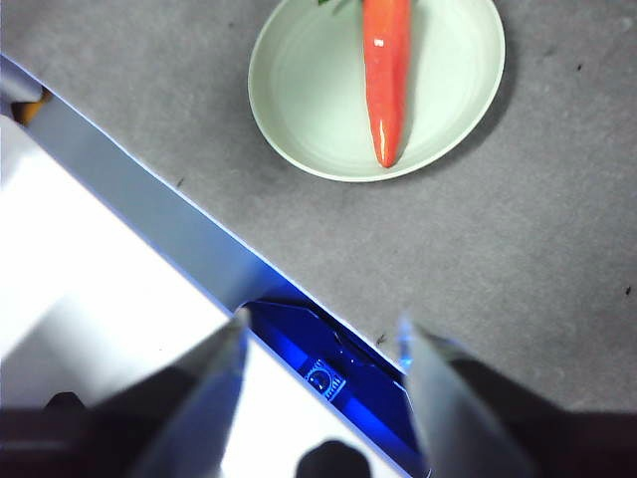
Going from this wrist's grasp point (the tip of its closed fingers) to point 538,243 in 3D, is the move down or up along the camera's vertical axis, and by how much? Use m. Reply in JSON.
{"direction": "up", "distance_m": 0.022}

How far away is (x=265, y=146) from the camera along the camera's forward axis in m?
0.384

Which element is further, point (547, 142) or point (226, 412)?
point (547, 142)

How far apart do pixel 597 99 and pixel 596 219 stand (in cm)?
9.0

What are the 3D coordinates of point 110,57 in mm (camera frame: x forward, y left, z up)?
(453, 216, 181)

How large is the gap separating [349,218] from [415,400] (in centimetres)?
22.8

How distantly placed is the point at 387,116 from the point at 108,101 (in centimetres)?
28.1

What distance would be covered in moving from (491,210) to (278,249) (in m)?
0.163

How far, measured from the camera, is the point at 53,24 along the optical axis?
1.597 feet

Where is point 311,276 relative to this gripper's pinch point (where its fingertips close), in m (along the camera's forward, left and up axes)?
(0.211, 0.012, -0.004)

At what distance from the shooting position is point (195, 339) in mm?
355

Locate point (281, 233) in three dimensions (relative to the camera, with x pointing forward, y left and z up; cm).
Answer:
(36.0, 3.6, 0.3)

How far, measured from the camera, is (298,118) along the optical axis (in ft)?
1.254

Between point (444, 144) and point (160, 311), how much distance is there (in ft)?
0.849

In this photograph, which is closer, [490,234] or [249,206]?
[490,234]

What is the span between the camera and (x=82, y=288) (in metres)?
0.389

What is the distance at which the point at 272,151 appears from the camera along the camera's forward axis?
0.381 metres

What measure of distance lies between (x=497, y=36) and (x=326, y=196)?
171mm

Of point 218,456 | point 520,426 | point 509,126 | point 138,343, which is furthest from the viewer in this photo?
point 138,343

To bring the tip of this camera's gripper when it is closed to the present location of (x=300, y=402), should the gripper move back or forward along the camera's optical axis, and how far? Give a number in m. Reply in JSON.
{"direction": "forward", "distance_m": 0.193}

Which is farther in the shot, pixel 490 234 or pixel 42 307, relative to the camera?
pixel 42 307

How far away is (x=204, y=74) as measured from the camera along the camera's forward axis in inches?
16.49

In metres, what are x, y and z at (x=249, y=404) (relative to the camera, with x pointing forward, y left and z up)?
(0.331, 0.057, -0.123)

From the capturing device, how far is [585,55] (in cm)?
33.3

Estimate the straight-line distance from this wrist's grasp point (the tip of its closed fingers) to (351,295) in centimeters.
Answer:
20.1

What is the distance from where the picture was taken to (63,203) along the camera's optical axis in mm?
422

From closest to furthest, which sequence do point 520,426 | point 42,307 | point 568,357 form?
1. point 520,426
2. point 568,357
3. point 42,307
